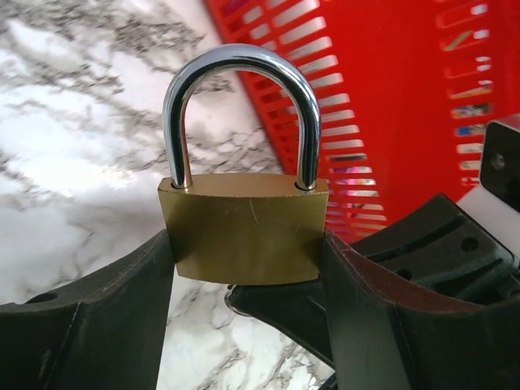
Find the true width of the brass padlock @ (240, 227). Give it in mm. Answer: 56
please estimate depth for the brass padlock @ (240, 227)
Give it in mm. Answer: 126
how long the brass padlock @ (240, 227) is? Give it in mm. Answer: 96
